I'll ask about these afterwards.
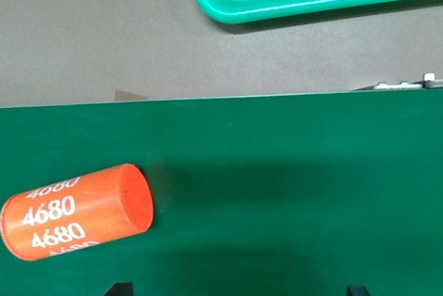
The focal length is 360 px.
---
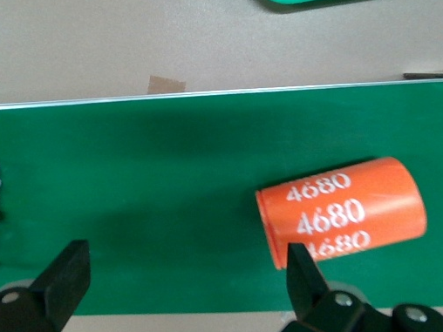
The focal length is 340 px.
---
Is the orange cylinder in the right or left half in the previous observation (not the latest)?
left
